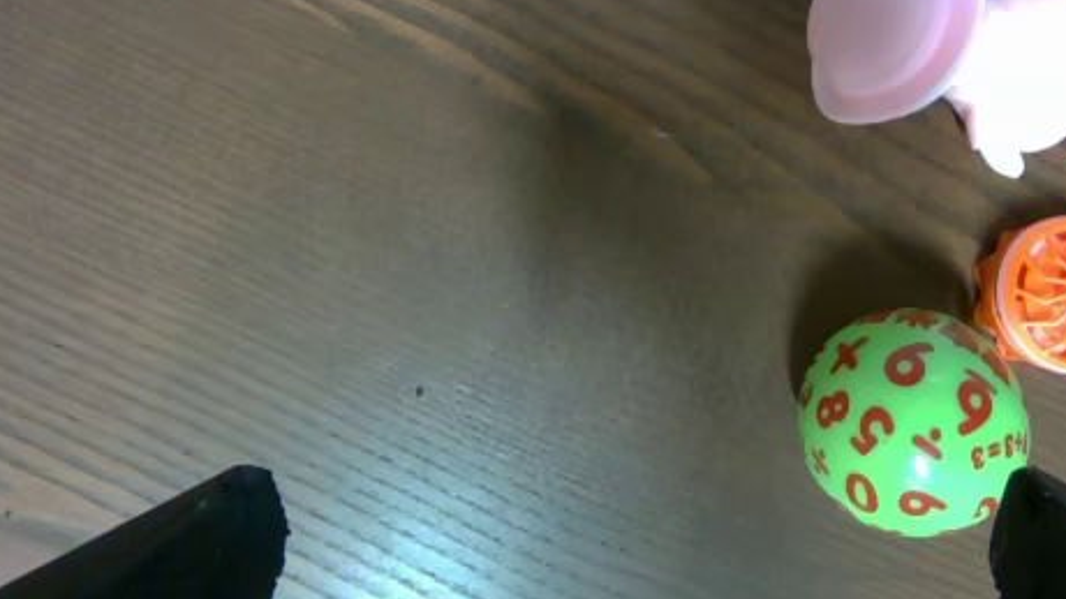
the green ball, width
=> Approximately 2.4 inches.
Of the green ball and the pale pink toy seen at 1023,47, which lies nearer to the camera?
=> The green ball, by the look of it.
